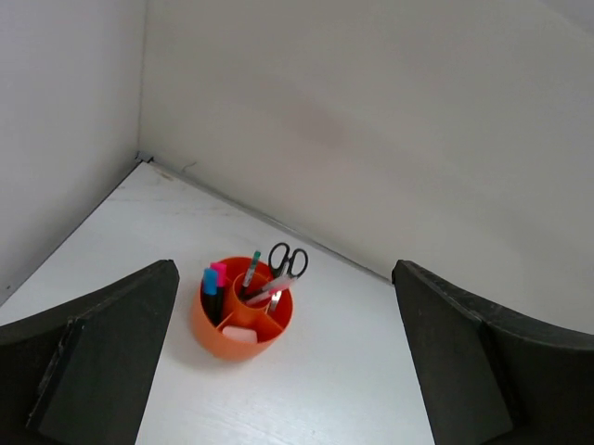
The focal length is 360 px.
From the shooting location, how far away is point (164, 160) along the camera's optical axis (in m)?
0.785

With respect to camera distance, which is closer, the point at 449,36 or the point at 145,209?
the point at 449,36

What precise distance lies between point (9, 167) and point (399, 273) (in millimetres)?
504

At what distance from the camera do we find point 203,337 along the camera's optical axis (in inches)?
21.12

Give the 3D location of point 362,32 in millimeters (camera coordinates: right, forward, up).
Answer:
(93, 533, 288)

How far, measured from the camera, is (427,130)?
60.6cm

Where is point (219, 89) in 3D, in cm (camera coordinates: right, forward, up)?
(-14.3, 64.4, 24.6)

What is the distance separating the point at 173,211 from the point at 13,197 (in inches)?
10.47

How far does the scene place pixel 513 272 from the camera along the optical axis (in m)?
0.765

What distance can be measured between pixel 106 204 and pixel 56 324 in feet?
2.111

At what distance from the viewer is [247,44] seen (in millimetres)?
580

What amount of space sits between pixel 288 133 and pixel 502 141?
0.364m

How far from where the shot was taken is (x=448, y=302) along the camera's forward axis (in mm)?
97

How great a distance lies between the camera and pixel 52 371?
0.075 meters

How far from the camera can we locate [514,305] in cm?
83.1

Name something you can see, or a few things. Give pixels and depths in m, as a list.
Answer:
- white eraser (238, 335): 0.537 m

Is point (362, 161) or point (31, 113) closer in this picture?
point (31, 113)

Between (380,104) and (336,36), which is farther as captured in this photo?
(380,104)
